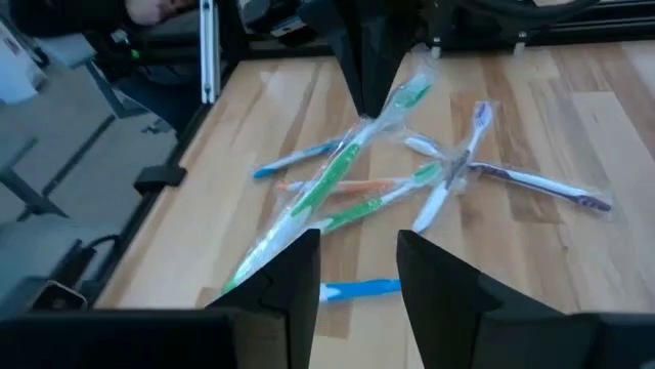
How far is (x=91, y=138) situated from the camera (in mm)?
1877

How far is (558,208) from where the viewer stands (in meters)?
0.290

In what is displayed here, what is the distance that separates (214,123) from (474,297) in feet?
1.430

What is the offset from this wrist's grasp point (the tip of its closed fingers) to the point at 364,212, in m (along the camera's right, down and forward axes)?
(0.025, 0.007, 0.203)

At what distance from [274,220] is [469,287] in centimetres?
27.3

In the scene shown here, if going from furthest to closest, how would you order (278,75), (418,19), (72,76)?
1. (72,76)
2. (278,75)
3. (418,19)

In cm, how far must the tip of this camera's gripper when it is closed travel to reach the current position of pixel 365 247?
19.0

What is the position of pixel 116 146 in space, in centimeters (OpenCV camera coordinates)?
(-114.8, -21.4, 179.5)

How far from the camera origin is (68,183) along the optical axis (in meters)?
1.660

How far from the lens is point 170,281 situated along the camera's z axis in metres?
0.301

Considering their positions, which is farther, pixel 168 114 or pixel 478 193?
pixel 168 114

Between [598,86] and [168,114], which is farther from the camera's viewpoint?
[168,114]

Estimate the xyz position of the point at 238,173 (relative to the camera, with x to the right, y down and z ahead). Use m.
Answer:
(-0.100, -0.013, 0.376)

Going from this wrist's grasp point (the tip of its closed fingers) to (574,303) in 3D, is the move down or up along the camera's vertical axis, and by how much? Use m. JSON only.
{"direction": "down", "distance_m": 0.068}

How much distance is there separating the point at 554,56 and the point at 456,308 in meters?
0.490

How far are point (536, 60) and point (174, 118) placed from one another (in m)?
1.041

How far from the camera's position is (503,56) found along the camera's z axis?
444 mm

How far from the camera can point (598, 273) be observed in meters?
0.250

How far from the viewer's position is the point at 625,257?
0.835 feet

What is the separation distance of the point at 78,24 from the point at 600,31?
2.518 feet

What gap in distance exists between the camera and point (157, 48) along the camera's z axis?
58.7 cm

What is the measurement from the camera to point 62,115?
6.859 ft

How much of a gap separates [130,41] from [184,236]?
17.63 inches

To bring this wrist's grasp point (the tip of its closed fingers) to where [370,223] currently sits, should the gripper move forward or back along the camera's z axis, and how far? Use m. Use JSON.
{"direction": "forward", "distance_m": 0.199}

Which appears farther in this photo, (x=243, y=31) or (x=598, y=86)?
(x=243, y=31)

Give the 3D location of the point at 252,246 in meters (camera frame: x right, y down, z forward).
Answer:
(-0.070, 0.057, 0.312)

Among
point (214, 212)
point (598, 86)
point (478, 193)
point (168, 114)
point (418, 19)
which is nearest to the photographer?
point (418, 19)
